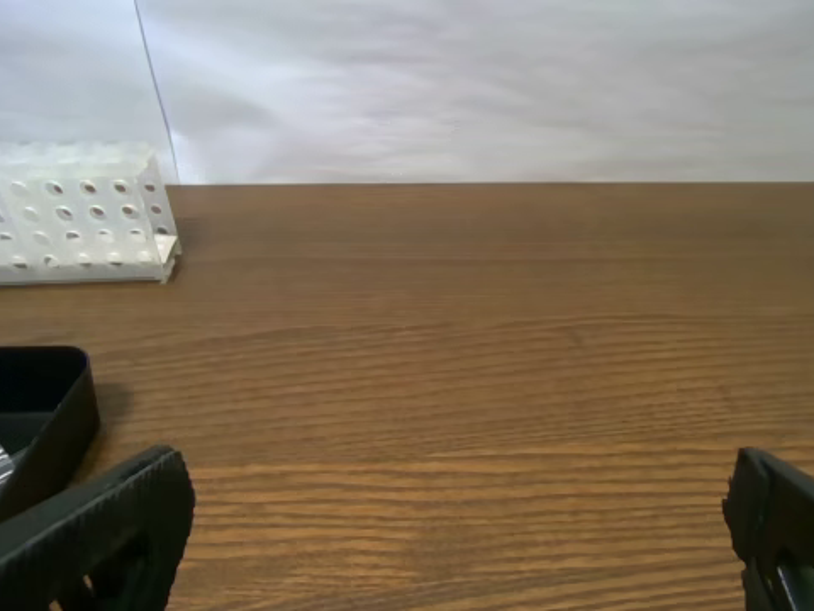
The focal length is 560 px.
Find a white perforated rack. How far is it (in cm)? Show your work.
Location: (39, 213)
Edge pixels: (43, 144), (48, 281)
Span in the image = √((48 − 43)² + (281 − 144)²) = 137 px
Real span ≈ 10.1 cm
Distance from the camera = focal length × real span ÷ span in the image = 560 × 10.1 ÷ 137 = 41.3 cm
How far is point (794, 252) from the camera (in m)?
0.520
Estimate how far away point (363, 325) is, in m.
0.399
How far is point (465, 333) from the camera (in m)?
0.397
